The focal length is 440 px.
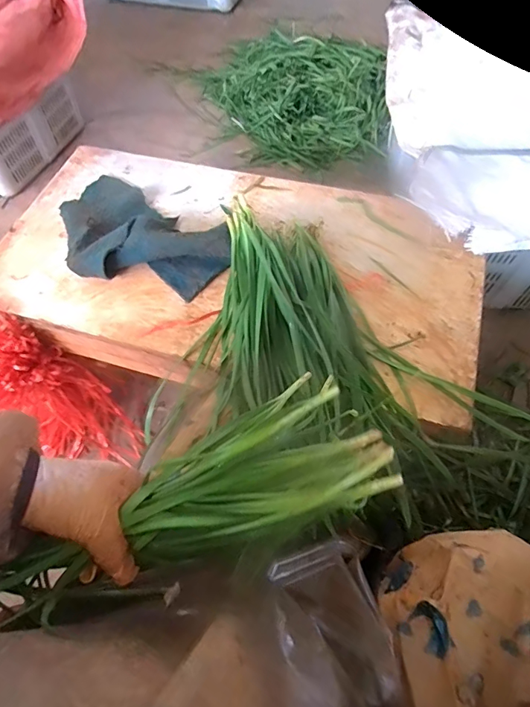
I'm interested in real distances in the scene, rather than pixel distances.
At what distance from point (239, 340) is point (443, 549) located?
326 millimetres

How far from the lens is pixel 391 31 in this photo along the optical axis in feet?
3.042

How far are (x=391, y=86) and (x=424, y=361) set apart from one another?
0.574 m

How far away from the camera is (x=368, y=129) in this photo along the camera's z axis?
1.315 m

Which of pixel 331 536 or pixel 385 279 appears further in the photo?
pixel 385 279

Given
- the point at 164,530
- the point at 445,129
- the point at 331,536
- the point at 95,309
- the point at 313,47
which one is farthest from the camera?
the point at 313,47

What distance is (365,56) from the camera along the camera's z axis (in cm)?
135.9

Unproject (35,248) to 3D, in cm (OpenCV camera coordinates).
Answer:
(-38.9, -17.8, 73.8)

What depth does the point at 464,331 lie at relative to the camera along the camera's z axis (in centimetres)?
61.5

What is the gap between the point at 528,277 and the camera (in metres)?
0.901

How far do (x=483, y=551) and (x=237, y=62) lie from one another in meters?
1.723

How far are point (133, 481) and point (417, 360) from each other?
0.413 meters

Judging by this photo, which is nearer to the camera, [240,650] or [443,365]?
[240,650]

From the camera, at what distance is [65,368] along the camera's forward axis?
77.8 cm

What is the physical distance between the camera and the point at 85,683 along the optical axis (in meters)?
0.249

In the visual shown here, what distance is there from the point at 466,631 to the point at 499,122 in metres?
0.812

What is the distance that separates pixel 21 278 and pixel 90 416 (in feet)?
1.087

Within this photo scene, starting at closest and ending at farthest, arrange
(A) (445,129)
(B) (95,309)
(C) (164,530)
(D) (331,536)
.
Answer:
(C) (164,530) < (D) (331,536) < (B) (95,309) < (A) (445,129)

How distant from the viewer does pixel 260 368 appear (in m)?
0.528

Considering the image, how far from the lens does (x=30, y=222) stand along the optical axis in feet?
2.546

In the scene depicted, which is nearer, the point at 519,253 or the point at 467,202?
the point at 467,202

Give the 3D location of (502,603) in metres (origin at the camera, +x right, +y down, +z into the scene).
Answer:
(0.215, 0.226, 0.394)

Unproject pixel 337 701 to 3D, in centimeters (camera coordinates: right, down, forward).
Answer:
(5.5, 26.3, 33.0)
